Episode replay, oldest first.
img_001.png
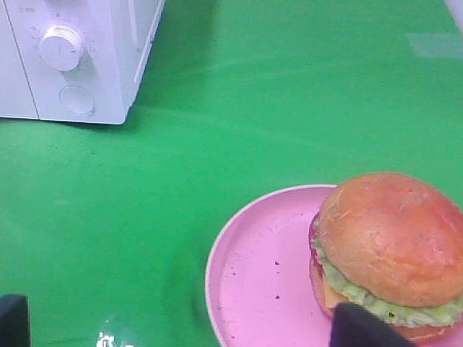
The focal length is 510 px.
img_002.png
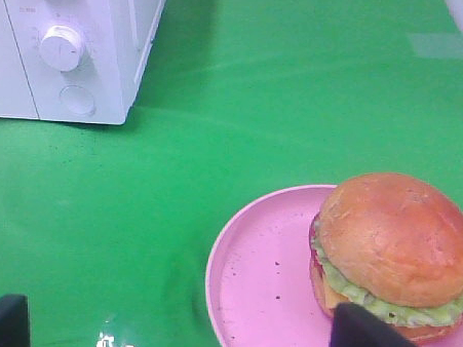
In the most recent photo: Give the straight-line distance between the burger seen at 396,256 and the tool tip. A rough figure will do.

About 26 cm from the burger seen at 396,256.

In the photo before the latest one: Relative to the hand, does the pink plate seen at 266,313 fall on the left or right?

For the pink plate seen at 266,313, it's right.

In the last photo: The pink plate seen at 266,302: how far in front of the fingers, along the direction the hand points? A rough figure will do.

Around 26 cm to go.

